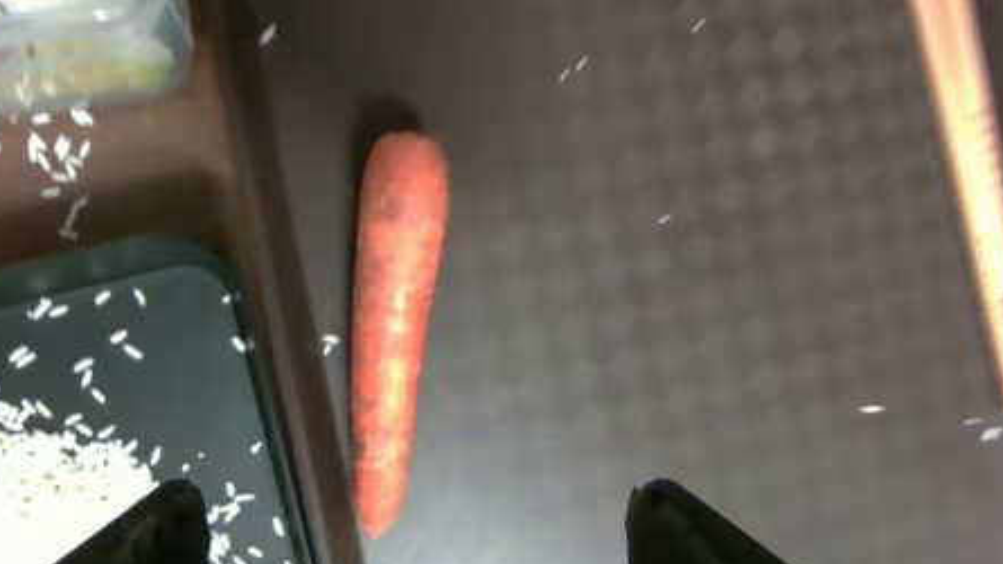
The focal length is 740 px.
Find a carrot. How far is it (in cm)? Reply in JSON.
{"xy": [404, 181], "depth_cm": 23.2}
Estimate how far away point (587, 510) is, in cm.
26.6
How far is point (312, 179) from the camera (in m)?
0.257
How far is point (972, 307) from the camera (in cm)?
28.6
